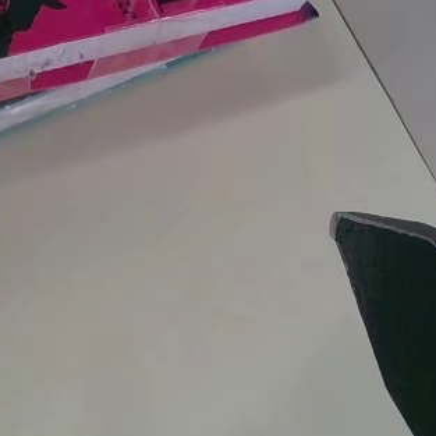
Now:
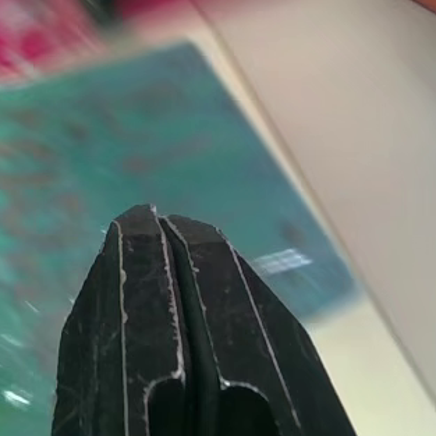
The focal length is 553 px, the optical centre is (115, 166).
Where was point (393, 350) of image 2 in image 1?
[362, 53]
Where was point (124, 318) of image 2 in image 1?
on the gripper
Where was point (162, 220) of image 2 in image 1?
on the gripper
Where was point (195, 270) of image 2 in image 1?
on the gripper
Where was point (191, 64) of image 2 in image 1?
out of view
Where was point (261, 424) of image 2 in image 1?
on the gripper
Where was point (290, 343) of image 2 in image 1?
on the gripper
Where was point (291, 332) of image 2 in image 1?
on the gripper
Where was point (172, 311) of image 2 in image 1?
on the gripper
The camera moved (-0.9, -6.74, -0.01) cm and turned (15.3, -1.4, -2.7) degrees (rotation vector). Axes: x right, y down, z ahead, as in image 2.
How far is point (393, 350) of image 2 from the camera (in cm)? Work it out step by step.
Match in image 1: (362, 53)
Lens distortion: small
With the camera's turn undone = (362, 53) rotated by (-15.3, 1.4, 2.7) degrees = (376, 214)
Parallax in y = 214 − 350 = -136 px
Pixels from centre = 214 − 166 = 48 px
Depth = (focal length × move down − pixels from centre × move ahead) / parallax = (553 × (-6.74) − 48 × (-0.01)) / (-136) = (-3727.22 − (-0.48)) / (-136) = -3726.74 / (-136) = 27.4 cm
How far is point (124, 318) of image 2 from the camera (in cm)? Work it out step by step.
Match in image 1: it moves with the camera, so can't triangulate
Estimated depth ≈ 6.4 cm
